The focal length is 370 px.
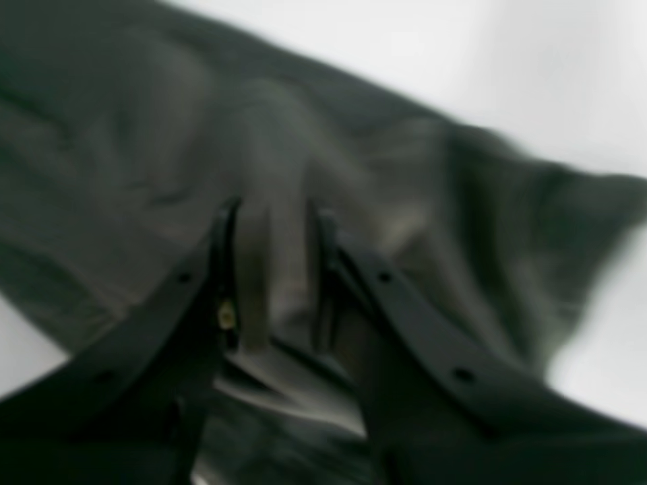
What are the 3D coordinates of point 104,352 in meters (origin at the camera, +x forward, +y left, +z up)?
(0.058, 0.037, -0.019)

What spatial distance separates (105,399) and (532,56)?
0.221 meters

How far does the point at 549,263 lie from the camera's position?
182mm

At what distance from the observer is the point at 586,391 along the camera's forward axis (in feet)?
0.602

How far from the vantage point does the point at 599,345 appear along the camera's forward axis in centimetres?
18.3

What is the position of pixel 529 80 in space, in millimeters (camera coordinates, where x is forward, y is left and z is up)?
(188, -98, 78)

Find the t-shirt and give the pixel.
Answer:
[323,168]

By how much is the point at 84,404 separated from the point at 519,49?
223mm

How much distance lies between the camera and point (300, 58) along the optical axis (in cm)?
19.7

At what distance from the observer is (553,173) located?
0.609ft

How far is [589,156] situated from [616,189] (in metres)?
0.019

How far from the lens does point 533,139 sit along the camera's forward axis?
18.7cm

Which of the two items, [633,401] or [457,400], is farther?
[633,401]

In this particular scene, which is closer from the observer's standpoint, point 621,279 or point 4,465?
point 4,465

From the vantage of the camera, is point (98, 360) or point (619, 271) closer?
point (98, 360)

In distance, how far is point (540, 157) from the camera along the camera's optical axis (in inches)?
7.34

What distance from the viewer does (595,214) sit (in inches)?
7.12

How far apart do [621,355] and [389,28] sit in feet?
0.633
